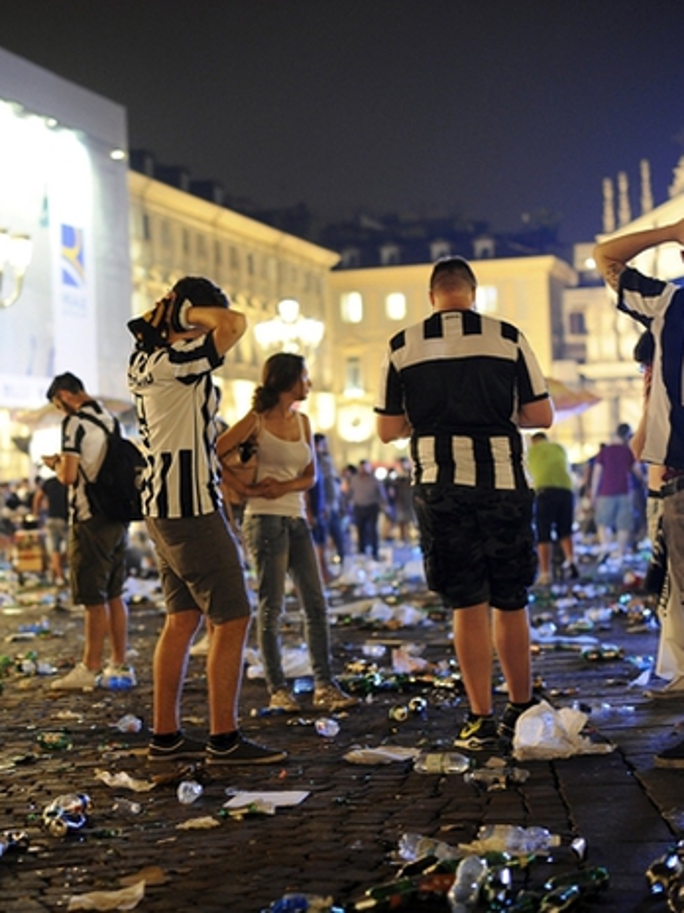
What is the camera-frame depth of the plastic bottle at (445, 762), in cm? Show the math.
Edge pixels: (413, 763), (471, 763)
Real span across the view ≈ 21.1 cm
Span in the image = 471 - 413 = 58 px
Focal length ≈ 1690 px
Depth = focal length × real span / span in the image = 1690 × 21.1 / 58 = 614.8 cm
